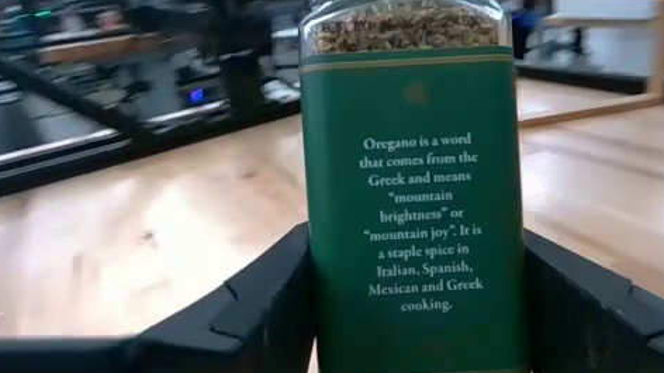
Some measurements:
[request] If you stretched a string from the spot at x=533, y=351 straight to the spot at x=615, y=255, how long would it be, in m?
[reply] 0.220 m
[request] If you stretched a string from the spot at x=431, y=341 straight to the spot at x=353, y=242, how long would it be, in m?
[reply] 0.024 m
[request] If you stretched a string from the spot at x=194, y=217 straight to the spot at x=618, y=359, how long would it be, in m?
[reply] 0.371 m
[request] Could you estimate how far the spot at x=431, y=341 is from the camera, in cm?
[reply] 8.5 cm
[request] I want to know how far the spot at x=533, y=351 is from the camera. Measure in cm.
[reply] 8.8 cm
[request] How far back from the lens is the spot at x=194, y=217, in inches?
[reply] 15.7 in
